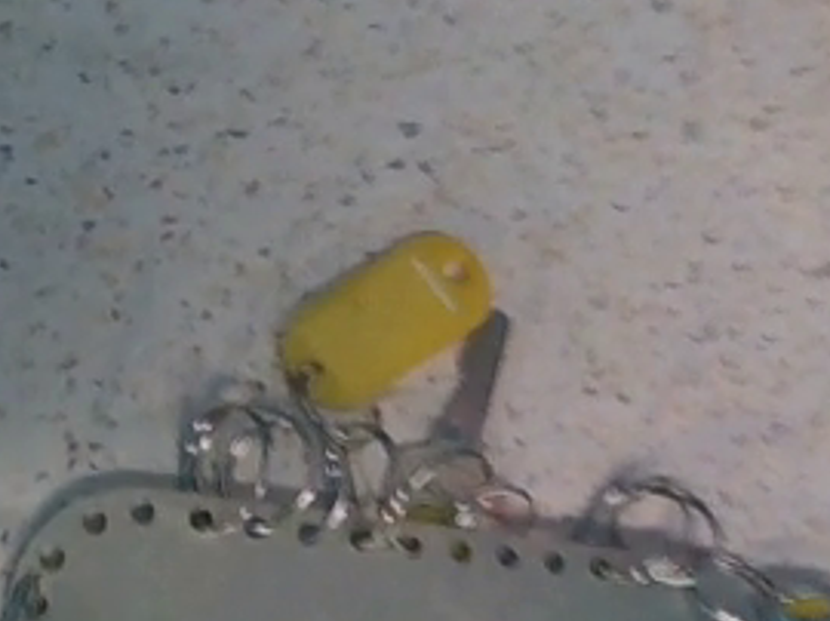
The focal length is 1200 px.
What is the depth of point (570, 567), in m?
0.24
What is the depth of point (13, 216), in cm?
21.7
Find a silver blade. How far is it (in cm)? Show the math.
Location: (465, 416)
Endpoints: (454, 443), (489, 316)
Size in the image = √((489 - 454)² + (443 - 316)²) = 132 px
Real size ≈ 2.8 cm
Distance from the camera = focal length × real size / size in the image = 1200 × 2.8 / 132 = 25.5 cm
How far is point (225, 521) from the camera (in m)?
0.22
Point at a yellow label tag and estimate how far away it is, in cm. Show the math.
Location: (416, 299)
Endpoints: (354, 271), (417, 365)
Size in the image = √((417 - 354)² + (365 - 271)²) = 113 px
Real size ≈ 2.2 cm
Distance from the camera = focal length × real size / size in the image = 1200 × 2.2 / 113 = 23.4 cm
